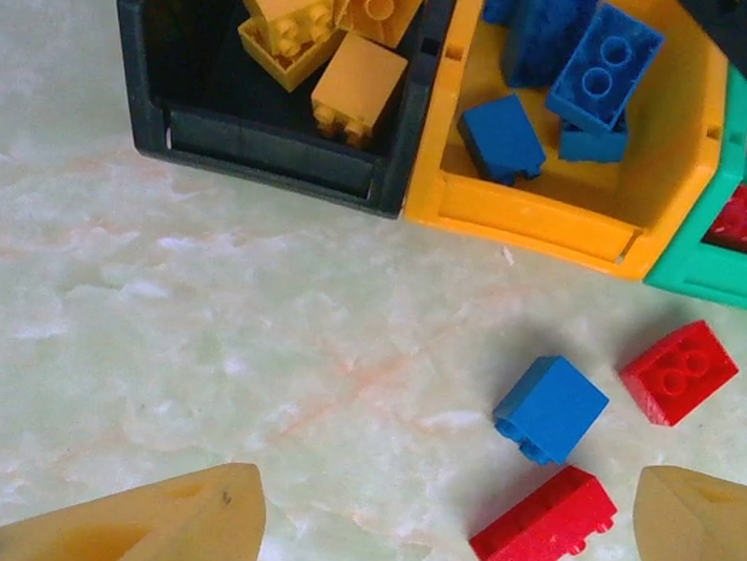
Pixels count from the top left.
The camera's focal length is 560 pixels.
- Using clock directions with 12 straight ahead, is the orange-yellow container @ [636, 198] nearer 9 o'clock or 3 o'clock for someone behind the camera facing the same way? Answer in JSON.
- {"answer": "3 o'clock"}
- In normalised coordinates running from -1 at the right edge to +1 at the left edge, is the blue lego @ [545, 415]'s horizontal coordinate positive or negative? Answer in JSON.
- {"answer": "negative"}
